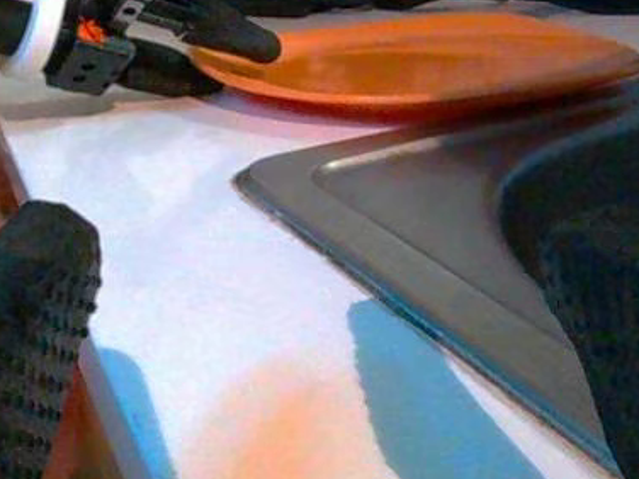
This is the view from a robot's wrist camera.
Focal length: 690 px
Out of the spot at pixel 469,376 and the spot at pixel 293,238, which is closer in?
the spot at pixel 469,376
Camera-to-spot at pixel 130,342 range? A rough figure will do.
approx. 17 cm
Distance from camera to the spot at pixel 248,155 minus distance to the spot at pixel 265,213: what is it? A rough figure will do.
approx. 6 cm
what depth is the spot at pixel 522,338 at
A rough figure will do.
approx. 15 cm
